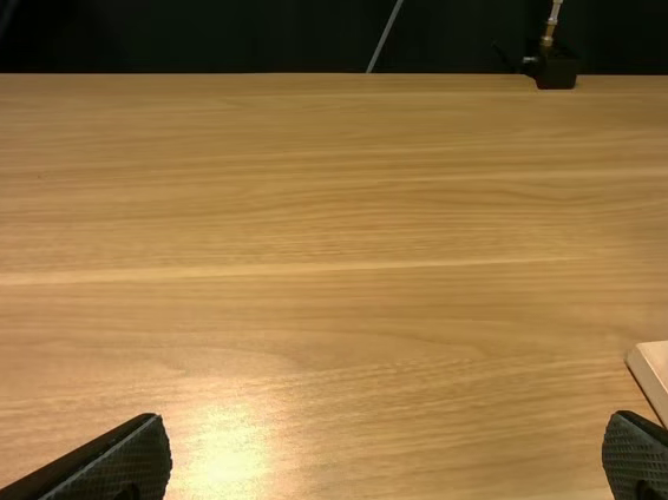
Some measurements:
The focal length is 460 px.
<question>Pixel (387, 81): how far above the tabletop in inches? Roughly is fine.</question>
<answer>0</answer>
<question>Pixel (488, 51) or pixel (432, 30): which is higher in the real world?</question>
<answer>pixel (432, 30)</answer>
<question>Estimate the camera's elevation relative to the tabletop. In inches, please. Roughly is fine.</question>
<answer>8</answer>
